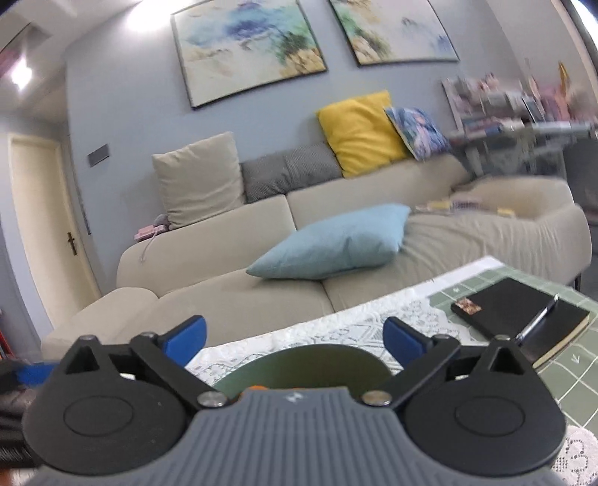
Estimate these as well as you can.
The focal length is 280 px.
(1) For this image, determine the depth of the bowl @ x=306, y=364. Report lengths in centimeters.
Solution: The depth is 31.0cm.
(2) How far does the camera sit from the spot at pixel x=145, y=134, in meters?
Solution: Roughly 1.373m.
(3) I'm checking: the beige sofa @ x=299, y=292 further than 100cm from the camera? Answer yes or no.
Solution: No.
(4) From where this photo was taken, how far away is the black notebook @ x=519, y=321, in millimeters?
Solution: The depth is 288mm.
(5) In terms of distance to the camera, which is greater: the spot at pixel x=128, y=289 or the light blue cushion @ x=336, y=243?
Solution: The farther one is the spot at pixel x=128, y=289.
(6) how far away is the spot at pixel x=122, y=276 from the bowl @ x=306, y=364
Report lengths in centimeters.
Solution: They're about 134.5cm apart.
